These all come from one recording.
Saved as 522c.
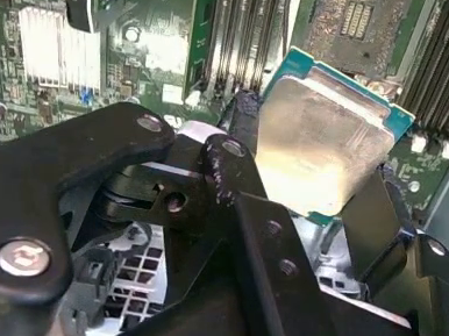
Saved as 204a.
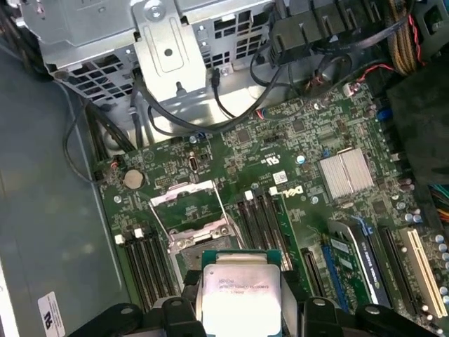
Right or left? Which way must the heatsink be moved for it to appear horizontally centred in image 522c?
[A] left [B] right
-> [B] right
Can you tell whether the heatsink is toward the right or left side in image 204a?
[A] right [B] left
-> [A] right
